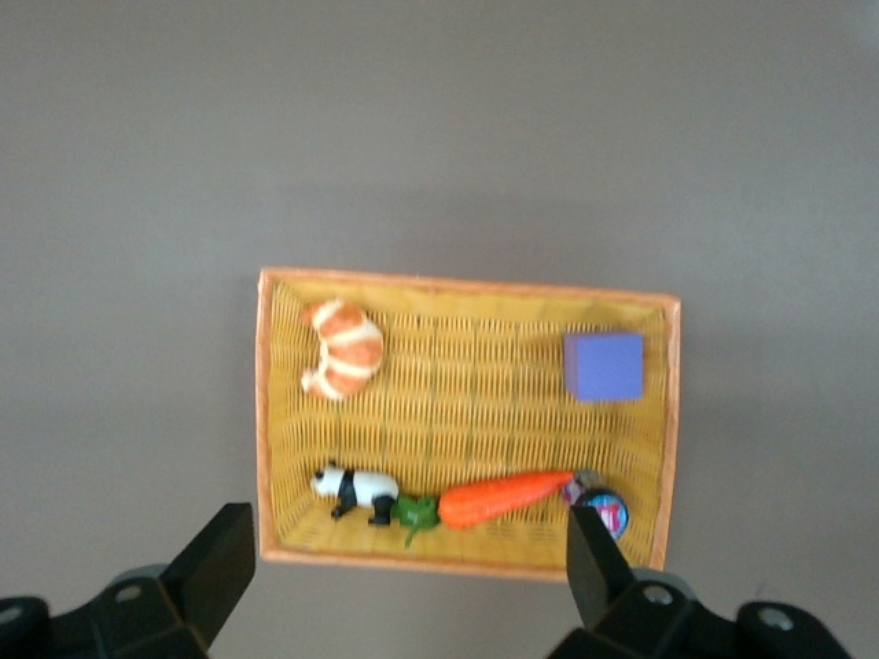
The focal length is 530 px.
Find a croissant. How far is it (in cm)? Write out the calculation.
Position in the image: (352, 343)
Endpoints: (341, 299), (341, 398)
Size in the image = 398 - 299 = 99 px
Physical size: about 9.7 cm
Depth = focal length * physical size / size in the image = 530 * 9.7 / 99 = 51.9 cm
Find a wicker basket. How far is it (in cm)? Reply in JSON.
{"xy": [464, 404], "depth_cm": 56.2}
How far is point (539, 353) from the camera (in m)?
0.555
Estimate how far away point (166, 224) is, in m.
0.554
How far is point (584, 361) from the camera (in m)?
0.493
